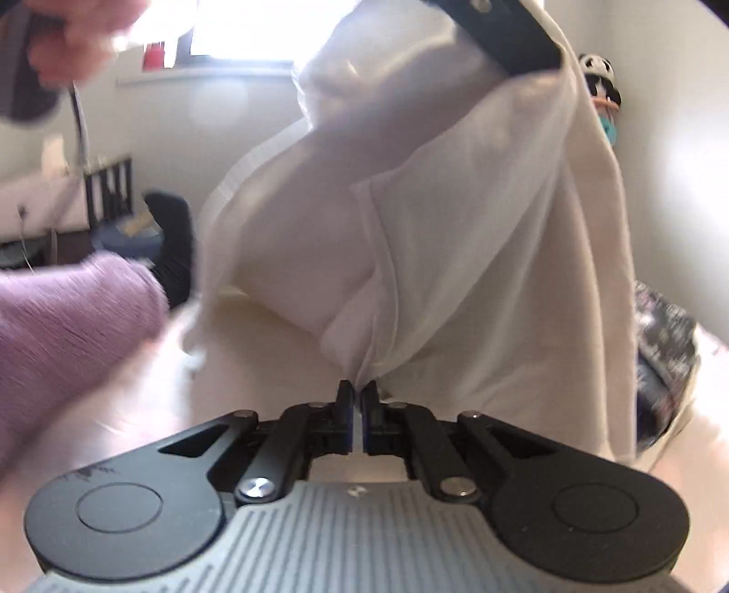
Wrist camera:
> camera distance: the purple sleeve located at [69, 310] less than point [146, 375]?
A: No B: Yes
B
> camera distance: point [508, 528] less than point [171, 119]?
A: Yes B: No
A
> camera distance: point [214, 30] less than point [642, 225]?
A: No B: Yes
B
> Point [160, 434] is how far from the camera?
A: 23.7 cm B: 11.1 cm C: 50.7 cm
A
> Give the depth of point [98, 450] relative to the camera.
A: 1.9 cm B: 20.4 cm C: 4.2 cm D: 9.3 cm
B
> Please give distance of the purple sleeve located at [69, 310] from point [160, 434].
A: 33.0 cm B: 50.0 cm C: 14.3 cm D: 21.7 cm
C
